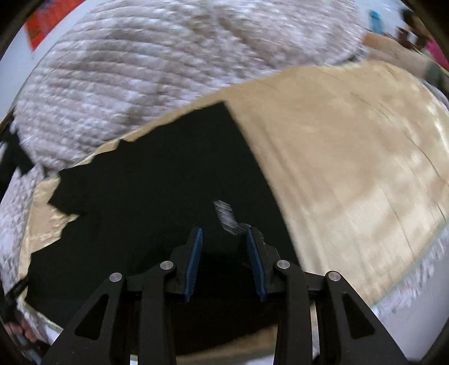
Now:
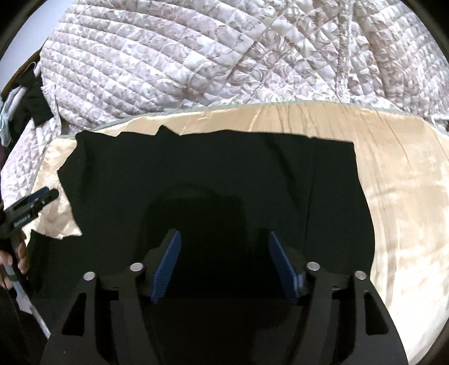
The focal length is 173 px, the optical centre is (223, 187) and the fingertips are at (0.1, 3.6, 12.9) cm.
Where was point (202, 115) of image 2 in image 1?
[143, 128]
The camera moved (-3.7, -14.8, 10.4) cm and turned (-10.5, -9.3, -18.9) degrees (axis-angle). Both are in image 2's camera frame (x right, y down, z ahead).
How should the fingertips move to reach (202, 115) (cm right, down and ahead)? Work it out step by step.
Match in image 1: (143, 128)
Lens distortion: too large to triangulate
Depth ~ 26.7 cm
Right of the camera ~ -3.5 cm
Down from the camera ~ -12.0 cm
Offset = (right, down, depth) - fingertips = (-3.5, -12.0, 26.7) - (0.1, 3.6, 12.9) = (-3.6, -15.6, 13.8) cm
Would the fingertips close on that exact spot? no
